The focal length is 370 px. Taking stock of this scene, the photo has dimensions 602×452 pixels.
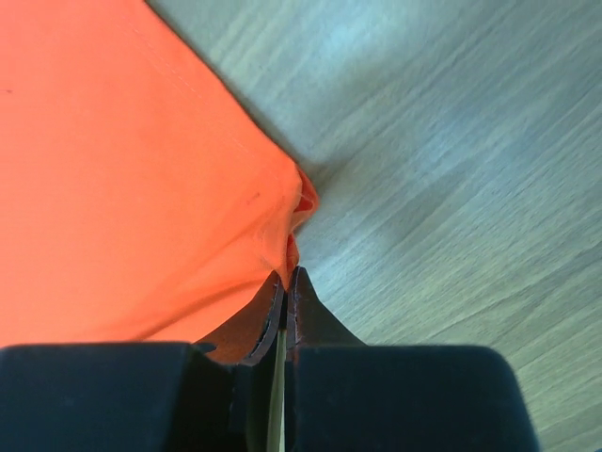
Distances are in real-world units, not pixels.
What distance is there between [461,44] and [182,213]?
0.158m

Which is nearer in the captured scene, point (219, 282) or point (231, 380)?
point (231, 380)

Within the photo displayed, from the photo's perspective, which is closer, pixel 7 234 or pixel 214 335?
pixel 214 335

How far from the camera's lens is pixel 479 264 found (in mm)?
191

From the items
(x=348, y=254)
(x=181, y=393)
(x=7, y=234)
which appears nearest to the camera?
(x=181, y=393)

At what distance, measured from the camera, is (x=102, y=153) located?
7.80 inches

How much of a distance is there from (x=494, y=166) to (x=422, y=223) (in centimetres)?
4.2

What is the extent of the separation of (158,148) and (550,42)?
0.185 meters

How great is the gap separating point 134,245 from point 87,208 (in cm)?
3.4

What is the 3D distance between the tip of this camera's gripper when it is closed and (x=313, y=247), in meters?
0.054

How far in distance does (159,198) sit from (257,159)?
0.199 ft

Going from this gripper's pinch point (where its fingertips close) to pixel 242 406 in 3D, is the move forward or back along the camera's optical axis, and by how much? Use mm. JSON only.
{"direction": "back", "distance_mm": 96}

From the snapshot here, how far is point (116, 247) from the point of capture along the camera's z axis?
0.219m

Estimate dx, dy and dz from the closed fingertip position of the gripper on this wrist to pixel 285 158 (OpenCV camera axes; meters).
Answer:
(-0.003, -0.054, 0.033)

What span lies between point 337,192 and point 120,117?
11.7cm

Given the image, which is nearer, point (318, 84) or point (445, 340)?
point (318, 84)

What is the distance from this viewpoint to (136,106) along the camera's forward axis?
0.186m

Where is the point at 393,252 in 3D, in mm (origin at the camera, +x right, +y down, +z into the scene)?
(48, 13, 196)

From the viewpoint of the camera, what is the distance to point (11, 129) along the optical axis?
20.1 cm

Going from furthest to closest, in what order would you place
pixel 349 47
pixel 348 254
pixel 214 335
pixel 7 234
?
1. pixel 7 234
2. pixel 348 254
3. pixel 349 47
4. pixel 214 335

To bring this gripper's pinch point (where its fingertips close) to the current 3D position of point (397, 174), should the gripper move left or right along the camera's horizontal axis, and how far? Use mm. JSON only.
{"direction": "right", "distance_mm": 51}

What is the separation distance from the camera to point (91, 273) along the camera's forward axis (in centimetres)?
23.0

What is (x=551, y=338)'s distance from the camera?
201 millimetres

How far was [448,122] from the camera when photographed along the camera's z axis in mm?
168

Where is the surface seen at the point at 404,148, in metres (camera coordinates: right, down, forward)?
(0.048, -0.038, 0.175)

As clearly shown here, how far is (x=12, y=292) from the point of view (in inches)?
9.65

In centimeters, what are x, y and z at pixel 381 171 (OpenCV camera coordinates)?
(3.8, -2.8, 18.1)
